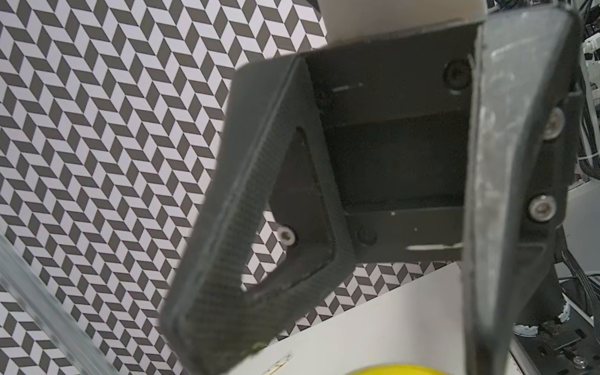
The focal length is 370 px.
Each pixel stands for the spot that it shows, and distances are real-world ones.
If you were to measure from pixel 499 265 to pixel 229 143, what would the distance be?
66 mm

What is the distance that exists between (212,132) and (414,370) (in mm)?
636

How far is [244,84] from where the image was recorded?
4.47 inches

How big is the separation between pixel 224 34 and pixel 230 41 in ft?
0.04

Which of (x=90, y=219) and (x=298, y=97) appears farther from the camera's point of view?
(x=90, y=219)

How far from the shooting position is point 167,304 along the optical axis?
6.6cm

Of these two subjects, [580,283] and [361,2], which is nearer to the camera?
[361,2]

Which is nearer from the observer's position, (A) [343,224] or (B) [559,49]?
(B) [559,49]

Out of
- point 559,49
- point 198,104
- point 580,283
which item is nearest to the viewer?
point 559,49

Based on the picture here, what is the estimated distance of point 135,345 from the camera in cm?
76.0

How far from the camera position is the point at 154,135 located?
2.268 ft

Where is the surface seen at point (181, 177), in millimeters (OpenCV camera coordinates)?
(-192, -8, 699)

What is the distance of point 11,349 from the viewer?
68.1 cm

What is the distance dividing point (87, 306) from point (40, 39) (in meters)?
0.41

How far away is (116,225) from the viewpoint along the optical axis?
72.6 centimetres

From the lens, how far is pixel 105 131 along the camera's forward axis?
0.70m

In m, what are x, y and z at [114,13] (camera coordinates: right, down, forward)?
(-0.257, -0.230, 0.660)

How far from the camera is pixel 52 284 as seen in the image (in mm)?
755

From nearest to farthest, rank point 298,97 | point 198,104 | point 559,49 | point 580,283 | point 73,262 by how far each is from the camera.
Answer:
point 559,49 → point 298,97 → point 580,283 → point 198,104 → point 73,262

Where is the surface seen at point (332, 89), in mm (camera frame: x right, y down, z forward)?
(12, -27, 117)

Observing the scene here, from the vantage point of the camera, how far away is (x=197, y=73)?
0.66 metres

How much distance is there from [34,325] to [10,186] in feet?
0.73
